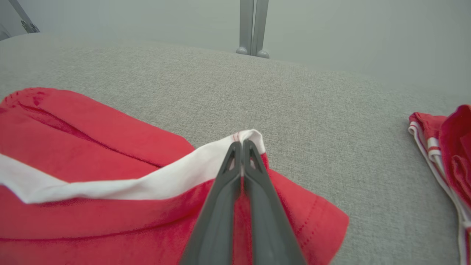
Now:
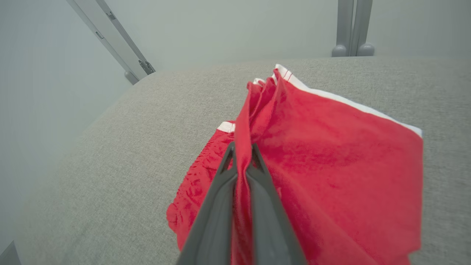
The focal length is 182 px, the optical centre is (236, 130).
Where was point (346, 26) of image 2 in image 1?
[247, 30]
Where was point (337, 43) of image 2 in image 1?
[240, 45]
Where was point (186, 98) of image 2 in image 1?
[44, 64]
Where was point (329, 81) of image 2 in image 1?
[198, 67]
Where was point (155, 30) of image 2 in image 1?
out of view
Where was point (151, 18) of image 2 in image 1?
out of view
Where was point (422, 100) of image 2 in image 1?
[261, 90]
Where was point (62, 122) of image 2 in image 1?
out of view
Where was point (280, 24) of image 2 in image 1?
[190, 13]
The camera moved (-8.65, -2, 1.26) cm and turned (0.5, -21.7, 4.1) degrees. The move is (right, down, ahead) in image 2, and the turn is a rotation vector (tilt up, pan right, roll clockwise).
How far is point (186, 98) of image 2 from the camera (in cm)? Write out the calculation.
In image 1: (44, 64)
Lens distortion: too large to triangulate
Depth by eye ≈ 33.6 cm
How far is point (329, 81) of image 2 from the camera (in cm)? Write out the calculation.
In image 1: (198, 67)
Lens distortion: small
Without the rotation = (198, 67) rotated by (-0.5, 21.7, -4.1) degrees = (263, 70)
Shift in x = 263 − 329 = -66 px
Pixels from centre = 263 − 236 = 27 px
Depth = (focal length × move right − pixels from centre × move ahead) / shift = (182 × (-8.65) − 27 × 1.26) / (-66) = (-1574.3 − 34.02) / (-66) = -1608.32 / (-66) = 24.4 cm
